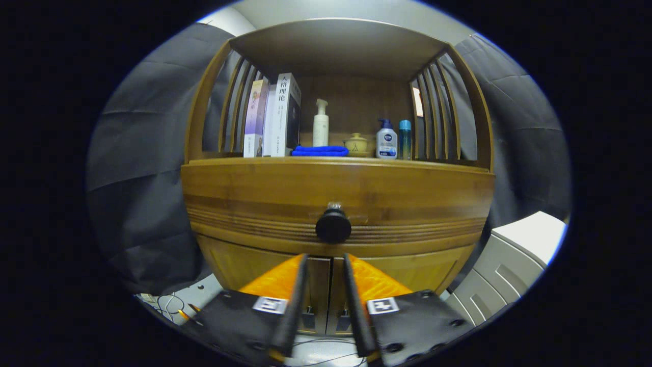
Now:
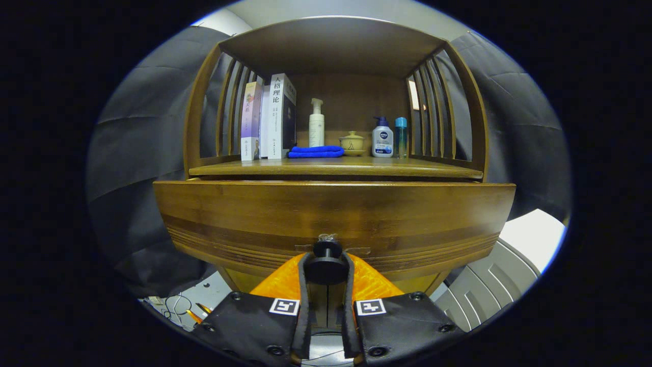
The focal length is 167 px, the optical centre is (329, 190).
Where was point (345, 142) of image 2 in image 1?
[349, 144]
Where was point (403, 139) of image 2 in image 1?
[407, 142]
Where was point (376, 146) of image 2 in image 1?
[380, 148]
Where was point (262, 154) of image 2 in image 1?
[264, 152]
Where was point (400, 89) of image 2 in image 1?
[404, 93]
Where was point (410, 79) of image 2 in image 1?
[414, 83]
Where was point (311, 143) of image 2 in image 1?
[315, 144]
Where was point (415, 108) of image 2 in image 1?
[419, 112]
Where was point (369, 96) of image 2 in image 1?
[373, 100]
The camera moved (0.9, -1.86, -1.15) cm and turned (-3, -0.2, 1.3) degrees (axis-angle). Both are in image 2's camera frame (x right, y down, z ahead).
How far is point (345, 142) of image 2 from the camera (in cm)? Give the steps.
Match in image 1: (349, 144)
Lens distortion: too large to triangulate
Depth by eye ≈ 44.3 cm
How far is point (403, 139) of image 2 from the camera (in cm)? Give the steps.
Match in image 1: (407, 142)
Lens distortion: too large to triangulate
Depth by eye ≈ 43.4 cm
